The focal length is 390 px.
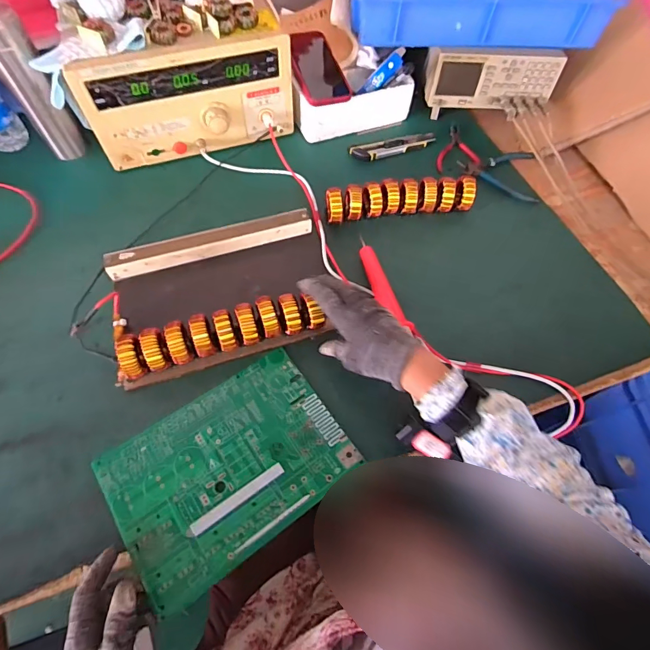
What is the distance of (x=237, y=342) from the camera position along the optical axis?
0.495 m

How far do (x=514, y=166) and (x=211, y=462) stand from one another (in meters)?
0.697

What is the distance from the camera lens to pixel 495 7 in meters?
0.594

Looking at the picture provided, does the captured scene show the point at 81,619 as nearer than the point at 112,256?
Yes

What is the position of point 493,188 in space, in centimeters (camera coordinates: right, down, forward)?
(29.2, -23.8, 67.4)

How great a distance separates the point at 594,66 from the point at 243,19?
0.612 meters

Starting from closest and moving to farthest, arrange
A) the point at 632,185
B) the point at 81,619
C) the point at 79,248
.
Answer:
1. the point at 81,619
2. the point at 79,248
3. the point at 632,185

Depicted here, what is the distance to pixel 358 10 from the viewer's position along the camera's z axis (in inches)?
23.66

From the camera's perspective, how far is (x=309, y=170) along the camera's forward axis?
657 millimetres

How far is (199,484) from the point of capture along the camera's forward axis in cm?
43.2

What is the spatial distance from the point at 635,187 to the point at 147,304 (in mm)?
1464

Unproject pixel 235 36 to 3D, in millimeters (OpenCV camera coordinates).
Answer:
(-129, -419, 564)

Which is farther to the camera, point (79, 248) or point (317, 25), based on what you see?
point (317, 25)

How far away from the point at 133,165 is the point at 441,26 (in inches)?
21.52

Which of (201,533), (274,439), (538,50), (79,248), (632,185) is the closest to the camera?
(201,533)

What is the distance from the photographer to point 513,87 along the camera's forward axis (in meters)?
0.669

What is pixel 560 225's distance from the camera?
630mm

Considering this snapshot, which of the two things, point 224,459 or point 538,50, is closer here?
point 224,459

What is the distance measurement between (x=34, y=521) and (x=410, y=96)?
842mm

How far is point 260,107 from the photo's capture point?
25.53 inches

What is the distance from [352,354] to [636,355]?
415 millimetres

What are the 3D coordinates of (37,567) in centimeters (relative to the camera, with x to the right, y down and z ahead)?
(-29.1, 24.6, 39.3)

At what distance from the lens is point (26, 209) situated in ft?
1.989
